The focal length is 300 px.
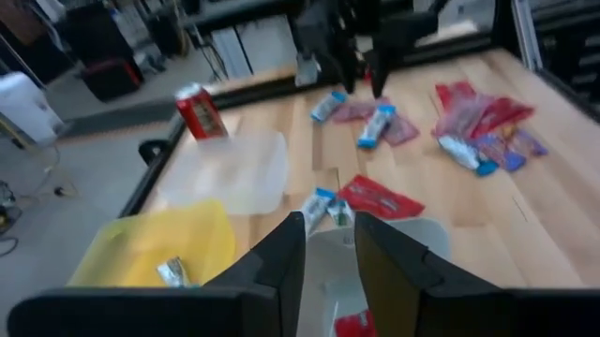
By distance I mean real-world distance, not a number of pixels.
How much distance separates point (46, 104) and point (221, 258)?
418.6 centimetres

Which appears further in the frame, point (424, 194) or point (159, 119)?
point (159, 119)

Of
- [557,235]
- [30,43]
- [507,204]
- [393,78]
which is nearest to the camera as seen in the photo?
[557,235]

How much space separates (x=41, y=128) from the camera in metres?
3.313

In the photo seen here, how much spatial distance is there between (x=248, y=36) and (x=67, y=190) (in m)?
2.732

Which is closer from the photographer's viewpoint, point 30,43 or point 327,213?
point 327,213

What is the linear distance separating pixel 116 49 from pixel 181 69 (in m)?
0.769

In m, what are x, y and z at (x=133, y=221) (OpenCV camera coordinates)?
(-0.240, 0.071, 0.430)

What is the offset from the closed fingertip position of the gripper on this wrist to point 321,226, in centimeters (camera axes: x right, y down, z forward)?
(1.5, 5.4, 30.0)

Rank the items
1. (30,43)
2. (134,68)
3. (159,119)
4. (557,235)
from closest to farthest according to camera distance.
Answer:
1. (557,235)
2. (159,119)
3. (134,68)
4. (30,43)

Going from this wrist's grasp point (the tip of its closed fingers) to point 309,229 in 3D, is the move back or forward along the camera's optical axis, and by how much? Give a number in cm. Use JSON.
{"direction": "forward", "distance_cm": 29.3}

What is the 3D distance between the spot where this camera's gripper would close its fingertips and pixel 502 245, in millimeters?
306

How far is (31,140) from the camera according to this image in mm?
3346

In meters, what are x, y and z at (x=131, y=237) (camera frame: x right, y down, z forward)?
(-0.252, 0.097, 0.445)

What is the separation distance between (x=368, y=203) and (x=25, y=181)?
348.3 cm

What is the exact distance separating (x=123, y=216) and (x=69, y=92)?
5108 millimetres

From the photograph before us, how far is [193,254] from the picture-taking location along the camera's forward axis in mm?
432

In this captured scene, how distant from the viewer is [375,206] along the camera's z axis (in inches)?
15.96

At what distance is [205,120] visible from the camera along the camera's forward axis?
0.582 metres

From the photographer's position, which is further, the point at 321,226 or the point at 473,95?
the point at 473,95

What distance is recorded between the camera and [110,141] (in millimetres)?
2881

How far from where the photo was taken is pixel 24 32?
13.040 ft

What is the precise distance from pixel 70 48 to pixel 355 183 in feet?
14.577

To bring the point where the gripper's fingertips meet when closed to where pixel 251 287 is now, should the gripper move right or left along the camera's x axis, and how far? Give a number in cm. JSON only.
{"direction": "left", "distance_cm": 2.0}

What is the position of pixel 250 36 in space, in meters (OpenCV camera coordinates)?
(-0.667, -1.733, 3.895)

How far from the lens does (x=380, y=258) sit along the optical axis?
0.260 feet

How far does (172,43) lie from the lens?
13.758ft
